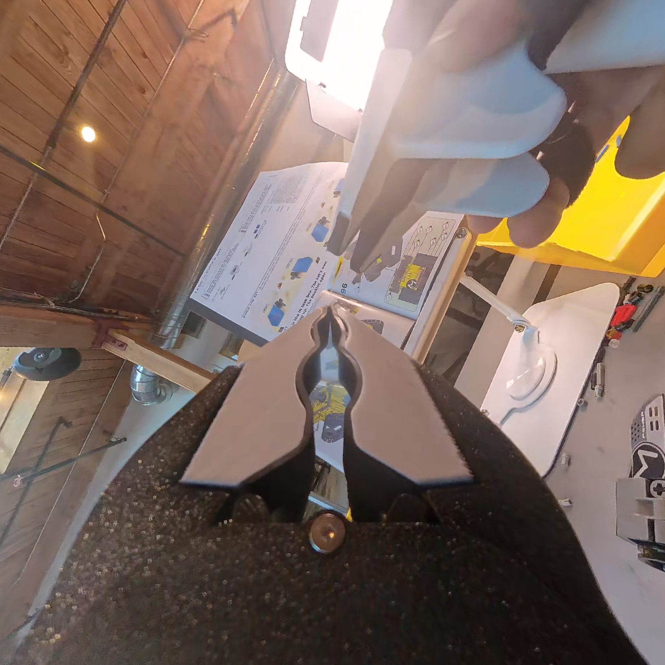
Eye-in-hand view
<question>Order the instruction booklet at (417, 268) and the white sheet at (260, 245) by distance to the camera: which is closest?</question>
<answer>instruction booklet</answer>
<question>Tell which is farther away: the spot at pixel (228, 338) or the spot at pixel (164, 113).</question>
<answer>spot at pixel (228, 338)</answer>
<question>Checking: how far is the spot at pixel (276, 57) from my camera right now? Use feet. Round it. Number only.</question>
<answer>12</answer>
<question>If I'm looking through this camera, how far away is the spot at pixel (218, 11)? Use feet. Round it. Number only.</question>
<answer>9</answer>
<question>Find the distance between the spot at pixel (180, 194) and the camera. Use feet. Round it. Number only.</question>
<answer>11</answer>
